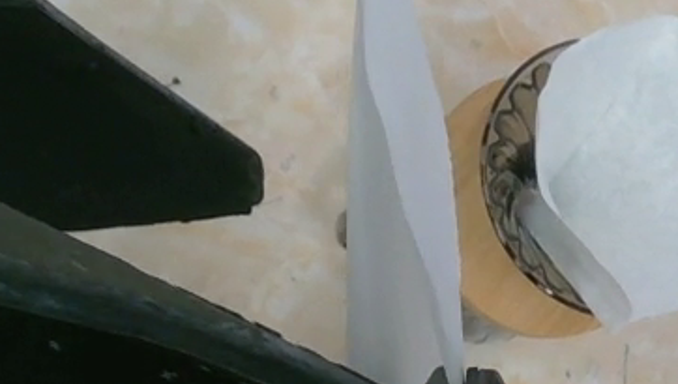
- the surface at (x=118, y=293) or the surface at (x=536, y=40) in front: the surface at (x=118, y=293)
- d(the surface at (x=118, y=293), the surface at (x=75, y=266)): 5 millimeters
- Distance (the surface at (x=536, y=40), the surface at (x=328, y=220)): 172 millimeters
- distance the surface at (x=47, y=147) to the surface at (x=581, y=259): 175 millimeters
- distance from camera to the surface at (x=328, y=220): 443 millimeters
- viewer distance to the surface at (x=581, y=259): 268 millimeters
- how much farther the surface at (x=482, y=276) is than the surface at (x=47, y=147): 177 millimeters
